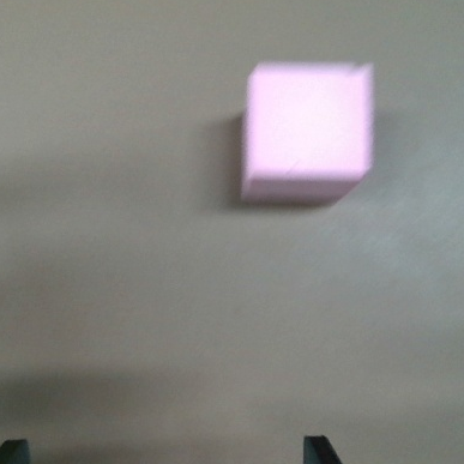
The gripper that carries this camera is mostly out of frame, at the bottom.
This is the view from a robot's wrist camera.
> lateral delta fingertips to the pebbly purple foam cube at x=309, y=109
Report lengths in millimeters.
right: 72
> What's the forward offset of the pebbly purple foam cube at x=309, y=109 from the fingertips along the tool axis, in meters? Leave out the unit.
0.104
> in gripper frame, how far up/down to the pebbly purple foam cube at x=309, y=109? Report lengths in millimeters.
up: 138
